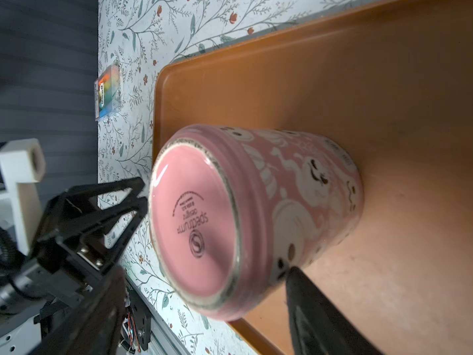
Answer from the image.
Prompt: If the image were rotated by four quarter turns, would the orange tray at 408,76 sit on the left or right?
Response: right

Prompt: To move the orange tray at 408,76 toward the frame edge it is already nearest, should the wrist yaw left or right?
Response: left

